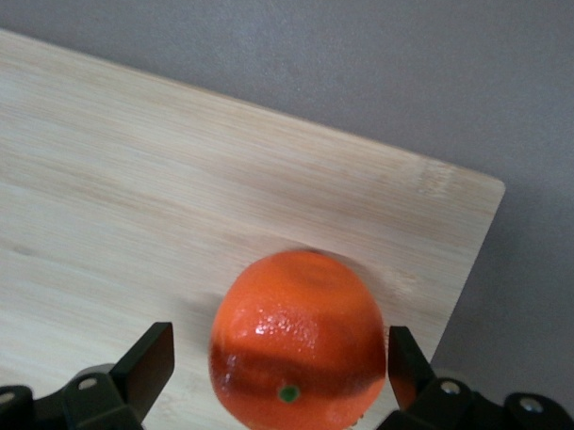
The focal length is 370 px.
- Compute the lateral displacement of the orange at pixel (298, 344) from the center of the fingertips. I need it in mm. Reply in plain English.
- The lateral offset of the orange at pixel (298, 344) from the gripper fingertips is 8 mm right.
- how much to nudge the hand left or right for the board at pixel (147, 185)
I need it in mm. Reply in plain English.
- The left/right gap between the gripper fingers and the board at pixel (147, 185) measures 67 mm left.
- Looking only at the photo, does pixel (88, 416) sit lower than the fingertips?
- Yes.
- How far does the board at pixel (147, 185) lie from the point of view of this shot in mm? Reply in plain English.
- Looking through the camera, the board at pixel (147, 185) is about 180 mm away.
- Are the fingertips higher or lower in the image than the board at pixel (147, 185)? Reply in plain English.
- The fingertips are lower in the image.
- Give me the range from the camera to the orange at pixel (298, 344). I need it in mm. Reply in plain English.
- From the viewpoint of this photo, the orange at pixel (298, 344) is 132 mm away.
